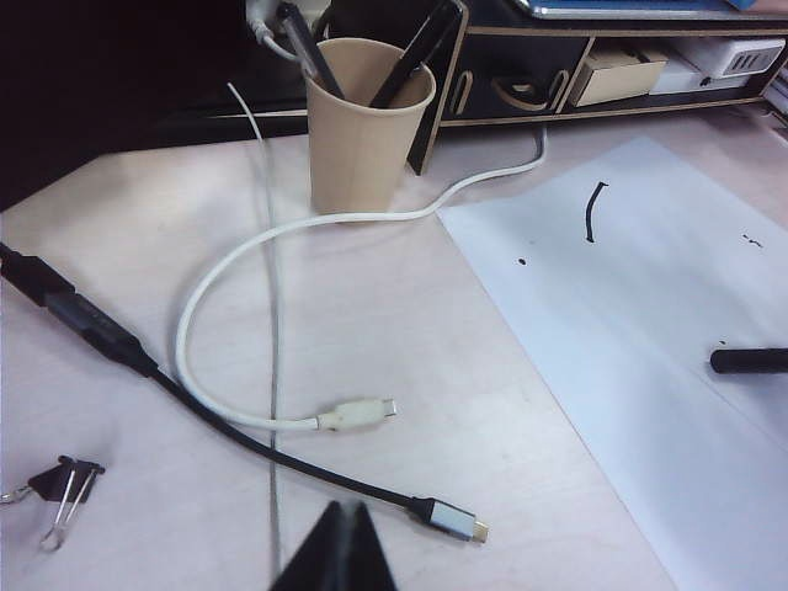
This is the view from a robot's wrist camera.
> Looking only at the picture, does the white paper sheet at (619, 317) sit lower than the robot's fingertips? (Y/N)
N
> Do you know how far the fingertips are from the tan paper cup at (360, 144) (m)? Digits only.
0.250
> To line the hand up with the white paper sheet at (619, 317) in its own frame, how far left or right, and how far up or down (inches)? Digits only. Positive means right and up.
[+5.8, -4.2]
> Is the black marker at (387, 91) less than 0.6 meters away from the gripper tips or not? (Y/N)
Y
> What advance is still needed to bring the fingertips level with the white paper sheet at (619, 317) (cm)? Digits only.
24.8
